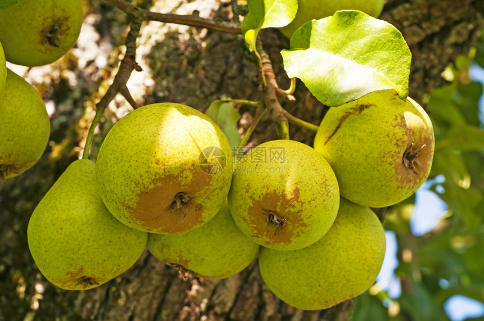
1. Compare the green leaf located at (348,57) with the pear cluster located at (236,200) and say which is bigger.
The pear cluster
2. What's the grasp width for the green pear located at (164,169)?
Around 7.0 cm
3. Jaw opening for the green leaf located at (348,57)?
Around 4.9 cm
